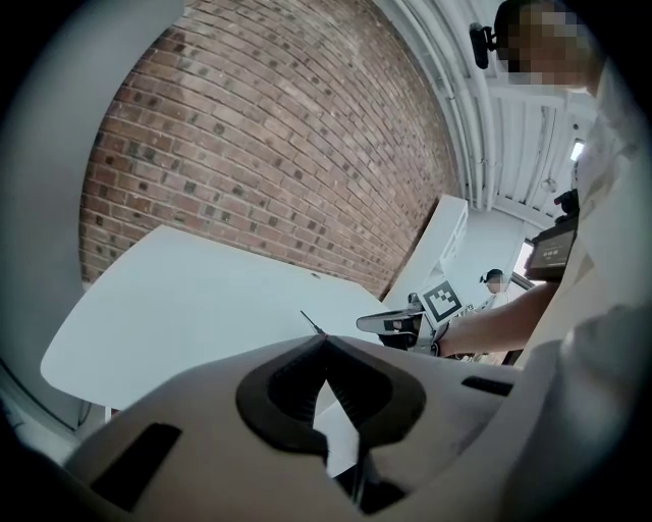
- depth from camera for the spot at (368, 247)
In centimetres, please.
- Around 110.7 cm.
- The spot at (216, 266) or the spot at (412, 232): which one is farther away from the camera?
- The spot at (412, 232).
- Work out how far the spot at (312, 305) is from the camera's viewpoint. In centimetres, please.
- Around 53.7 cm.
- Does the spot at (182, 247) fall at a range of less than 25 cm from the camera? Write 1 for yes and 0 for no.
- 0
